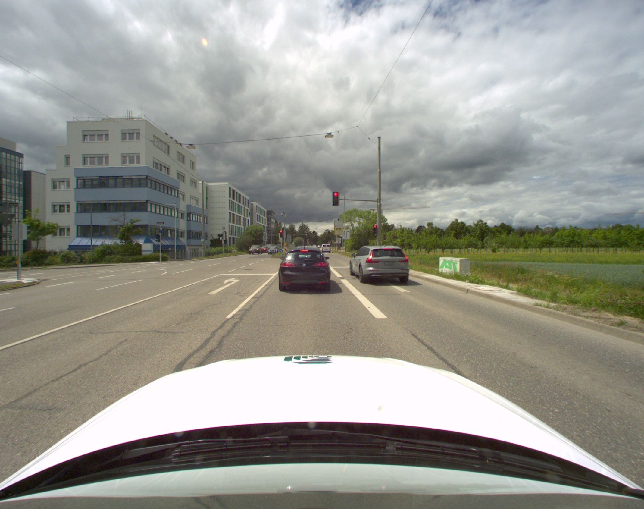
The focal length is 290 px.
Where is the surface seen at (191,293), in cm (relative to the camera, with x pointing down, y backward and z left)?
(125, -931, 430)

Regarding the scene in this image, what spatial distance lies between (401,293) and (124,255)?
34.8 meters

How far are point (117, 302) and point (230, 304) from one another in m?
3.36

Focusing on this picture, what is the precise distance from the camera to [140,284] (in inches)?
459

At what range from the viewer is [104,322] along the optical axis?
5704 millimetres

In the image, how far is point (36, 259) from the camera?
3269 centimetres

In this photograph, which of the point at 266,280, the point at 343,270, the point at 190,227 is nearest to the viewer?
the point at 266,280

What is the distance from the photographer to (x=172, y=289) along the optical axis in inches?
399

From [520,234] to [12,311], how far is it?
2866 inches

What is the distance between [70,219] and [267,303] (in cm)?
5158

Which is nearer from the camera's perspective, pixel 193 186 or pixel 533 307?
pixel 533 307

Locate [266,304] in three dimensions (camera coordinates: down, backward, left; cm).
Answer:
(126, -751, 147)

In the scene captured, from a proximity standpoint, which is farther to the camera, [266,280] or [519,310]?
[266,280]

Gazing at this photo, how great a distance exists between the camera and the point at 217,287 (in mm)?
10489

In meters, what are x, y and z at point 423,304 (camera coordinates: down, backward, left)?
(1.22, -7.46, -2.47)

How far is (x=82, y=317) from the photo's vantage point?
6111 millimetres

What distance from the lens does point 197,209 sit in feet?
197

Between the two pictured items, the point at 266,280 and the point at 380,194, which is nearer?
the point at 266,280

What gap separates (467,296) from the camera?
8.66m

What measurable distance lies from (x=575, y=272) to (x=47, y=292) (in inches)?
1020

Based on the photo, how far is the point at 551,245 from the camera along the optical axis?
6974 cm

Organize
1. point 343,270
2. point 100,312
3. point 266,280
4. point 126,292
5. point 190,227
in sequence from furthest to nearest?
point 190,227 → point 343,270 → point 266,280 → point 126,292 → point 100,312

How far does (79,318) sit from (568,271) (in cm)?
2396
